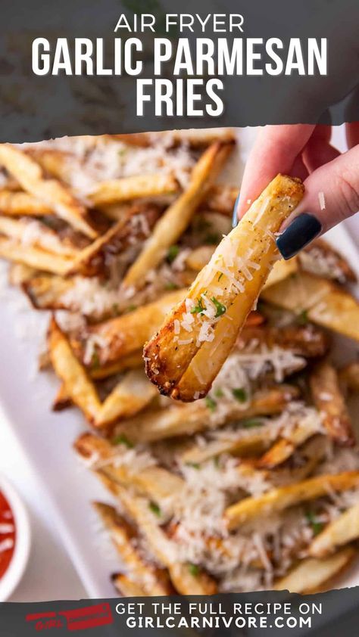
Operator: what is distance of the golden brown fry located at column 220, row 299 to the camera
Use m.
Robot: The depth is 0.350 meters.
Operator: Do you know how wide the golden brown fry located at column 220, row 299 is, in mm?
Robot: About 19 millimeters across.
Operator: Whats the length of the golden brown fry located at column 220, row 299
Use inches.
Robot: around 3.0 inches
